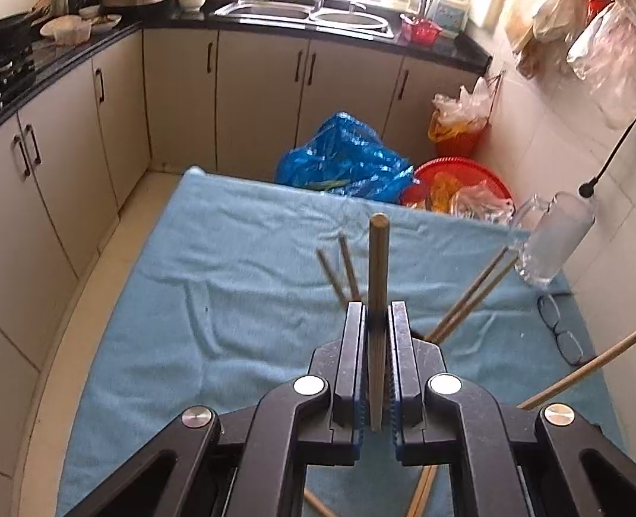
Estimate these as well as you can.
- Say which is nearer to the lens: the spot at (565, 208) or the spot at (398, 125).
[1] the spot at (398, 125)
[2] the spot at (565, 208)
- 2
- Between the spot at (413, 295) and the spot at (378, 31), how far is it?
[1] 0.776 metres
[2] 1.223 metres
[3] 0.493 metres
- 2
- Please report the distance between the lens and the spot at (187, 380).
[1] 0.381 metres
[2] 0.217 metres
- 1
